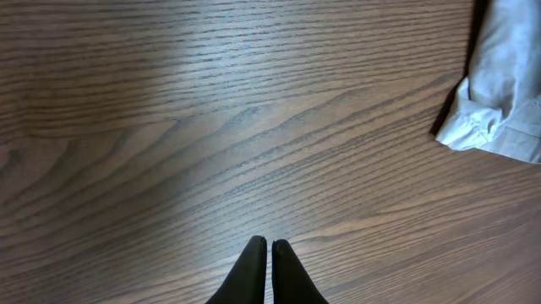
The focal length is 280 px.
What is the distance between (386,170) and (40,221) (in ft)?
0.884

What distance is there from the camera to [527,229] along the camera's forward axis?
1.180ft

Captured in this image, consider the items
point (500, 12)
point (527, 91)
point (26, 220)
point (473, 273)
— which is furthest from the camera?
point (473, 273)

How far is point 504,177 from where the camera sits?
0.313m

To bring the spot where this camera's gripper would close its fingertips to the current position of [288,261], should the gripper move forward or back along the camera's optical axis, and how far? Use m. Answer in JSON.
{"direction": "back", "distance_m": 0.023}

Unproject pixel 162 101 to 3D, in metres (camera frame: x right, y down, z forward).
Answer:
(-0.071, -0.033, 0.179)

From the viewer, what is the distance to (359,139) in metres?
0.235

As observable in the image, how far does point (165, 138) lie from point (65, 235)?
3.70 inches

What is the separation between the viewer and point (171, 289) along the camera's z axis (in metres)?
0.220

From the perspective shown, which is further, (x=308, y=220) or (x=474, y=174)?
(x=474, y=174)

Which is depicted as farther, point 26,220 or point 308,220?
point 308,220

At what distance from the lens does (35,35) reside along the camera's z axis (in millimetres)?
149

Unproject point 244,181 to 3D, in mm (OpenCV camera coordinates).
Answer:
(-21, 22, 213)

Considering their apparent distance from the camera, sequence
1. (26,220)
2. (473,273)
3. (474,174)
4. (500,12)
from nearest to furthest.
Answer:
(26,220)
(500,12)
(474,174)
(473,273)

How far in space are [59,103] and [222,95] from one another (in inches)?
3.82

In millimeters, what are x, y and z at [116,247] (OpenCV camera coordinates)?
(-112, 68, 196)

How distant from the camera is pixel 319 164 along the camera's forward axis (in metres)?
0.229

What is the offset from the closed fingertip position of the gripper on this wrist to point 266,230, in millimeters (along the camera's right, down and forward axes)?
(-3, 33, 137)

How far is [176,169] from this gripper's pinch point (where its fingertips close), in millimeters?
121

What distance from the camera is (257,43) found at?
7.35 inches

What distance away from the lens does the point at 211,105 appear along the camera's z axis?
0.189m

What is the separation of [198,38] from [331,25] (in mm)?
96

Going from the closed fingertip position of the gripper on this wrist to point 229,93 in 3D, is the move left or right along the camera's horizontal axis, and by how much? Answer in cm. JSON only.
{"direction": "left", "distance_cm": 2.8}

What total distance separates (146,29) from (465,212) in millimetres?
358

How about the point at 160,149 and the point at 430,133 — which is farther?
the point at 430,133

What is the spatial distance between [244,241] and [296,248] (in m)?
0.050

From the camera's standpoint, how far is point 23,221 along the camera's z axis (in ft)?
0.568
